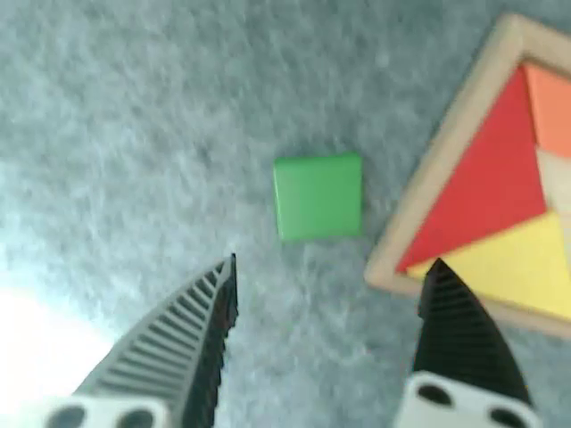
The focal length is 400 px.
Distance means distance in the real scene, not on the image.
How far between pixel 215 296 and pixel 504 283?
13.3 centimetres

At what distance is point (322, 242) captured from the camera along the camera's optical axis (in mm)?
182

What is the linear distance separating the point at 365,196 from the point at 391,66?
52mm

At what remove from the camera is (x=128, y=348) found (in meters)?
0.088

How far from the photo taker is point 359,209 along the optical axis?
0.162 metres

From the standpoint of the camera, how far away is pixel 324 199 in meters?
0.159

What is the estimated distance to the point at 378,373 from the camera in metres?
0.217

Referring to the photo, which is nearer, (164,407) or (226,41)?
(164,407)

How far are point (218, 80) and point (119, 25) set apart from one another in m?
0.036

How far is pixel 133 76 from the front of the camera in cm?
14.2

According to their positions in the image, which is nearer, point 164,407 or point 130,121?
point 164,407

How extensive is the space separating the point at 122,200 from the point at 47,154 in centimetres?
3.2

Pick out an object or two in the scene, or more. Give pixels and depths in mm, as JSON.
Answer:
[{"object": "green square", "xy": [318, 195], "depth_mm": 158}, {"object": "wooden tray", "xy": [444, 143], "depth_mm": 149}]

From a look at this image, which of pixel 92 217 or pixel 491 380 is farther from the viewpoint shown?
pixel 92 217

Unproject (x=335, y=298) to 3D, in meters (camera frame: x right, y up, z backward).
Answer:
(0.029, -0.041, -0.193)

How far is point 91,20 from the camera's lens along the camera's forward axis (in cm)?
13.3

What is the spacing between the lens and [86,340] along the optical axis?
210 mm

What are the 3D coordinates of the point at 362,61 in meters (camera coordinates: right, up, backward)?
(0.031, 0.053, -0.143)
